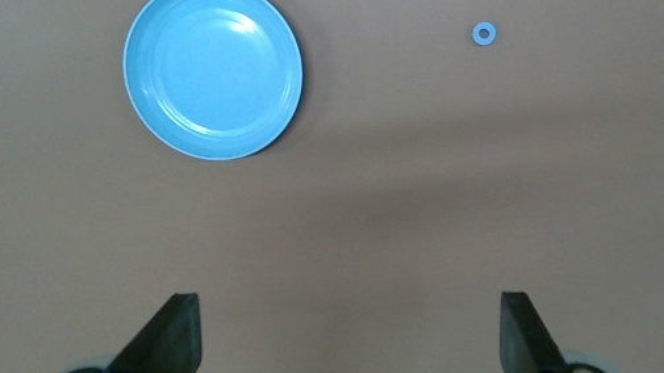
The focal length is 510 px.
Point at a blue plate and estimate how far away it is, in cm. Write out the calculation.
Pixel: (212, 55)
Opposite edges: (124, 69), (301, 69)
Span in the image = 301 - 124 = 177 px
Physical span ≈ 19.5 cm
Distance = focal length × physical span / span in the image = 510 × 19.5 / 177 = 56.2 cm
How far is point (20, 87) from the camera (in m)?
0.586
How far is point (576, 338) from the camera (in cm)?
62.0
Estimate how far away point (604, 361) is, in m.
0.622
